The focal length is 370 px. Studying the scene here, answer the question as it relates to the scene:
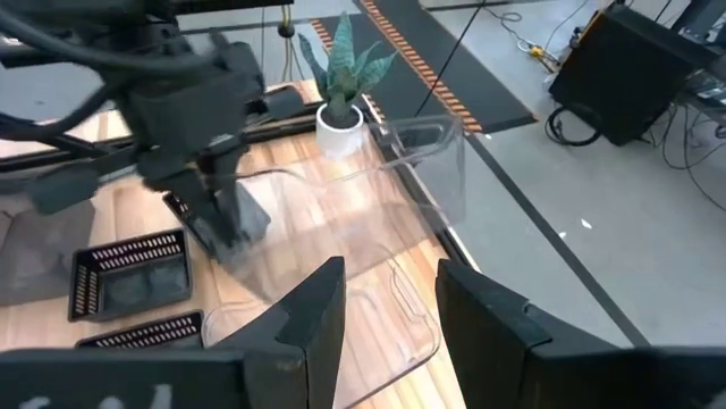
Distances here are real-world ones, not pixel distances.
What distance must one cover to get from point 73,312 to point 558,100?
2.815 metres

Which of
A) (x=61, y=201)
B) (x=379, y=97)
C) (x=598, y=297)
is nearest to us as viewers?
(x=61, y=201)

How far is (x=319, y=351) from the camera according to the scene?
0.220 ft

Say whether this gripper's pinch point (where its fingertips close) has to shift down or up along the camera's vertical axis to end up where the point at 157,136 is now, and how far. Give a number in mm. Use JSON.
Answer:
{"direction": "up", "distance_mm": 62}

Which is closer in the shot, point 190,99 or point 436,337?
point 190,99

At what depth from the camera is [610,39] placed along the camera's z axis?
6.933 ft

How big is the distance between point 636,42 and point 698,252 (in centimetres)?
117.0

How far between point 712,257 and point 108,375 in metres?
2.571

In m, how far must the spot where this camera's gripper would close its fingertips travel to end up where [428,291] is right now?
0.540

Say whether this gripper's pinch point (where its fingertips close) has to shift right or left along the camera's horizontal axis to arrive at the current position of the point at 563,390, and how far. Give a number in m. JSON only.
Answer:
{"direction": "right", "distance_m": 0.017}

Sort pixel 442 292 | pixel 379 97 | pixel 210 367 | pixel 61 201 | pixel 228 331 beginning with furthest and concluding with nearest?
pixel 379 97 > pixel 228 331 > pixel 61 201 > pixel 442 292 > pixel 210 367

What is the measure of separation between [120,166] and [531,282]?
1710 millimetres

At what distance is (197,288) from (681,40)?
8.853 ft

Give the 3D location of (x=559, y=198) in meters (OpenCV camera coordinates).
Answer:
(1.077, -0.040, 1.976)

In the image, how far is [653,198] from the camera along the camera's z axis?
2.061 m

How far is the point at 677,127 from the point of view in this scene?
2.526 m

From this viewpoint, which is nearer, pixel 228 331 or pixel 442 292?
pixel 442 292

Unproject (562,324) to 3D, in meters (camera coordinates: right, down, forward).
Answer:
(0.037, 0.022, 0.066)

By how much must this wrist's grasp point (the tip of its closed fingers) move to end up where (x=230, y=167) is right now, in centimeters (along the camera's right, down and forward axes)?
(-10.8, -4.7, 16.7)

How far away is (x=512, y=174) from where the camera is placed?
6.716 feet

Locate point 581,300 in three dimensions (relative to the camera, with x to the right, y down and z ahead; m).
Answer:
(0.971, 0.416, 1.603)

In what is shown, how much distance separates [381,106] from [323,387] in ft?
7.541

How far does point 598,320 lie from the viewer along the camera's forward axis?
1549 millimetres

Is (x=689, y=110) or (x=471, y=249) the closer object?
(x=471, y=249)

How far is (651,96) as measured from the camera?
6.750ft

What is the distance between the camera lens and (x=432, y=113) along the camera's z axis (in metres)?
2.313

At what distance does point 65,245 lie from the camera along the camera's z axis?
0.591m
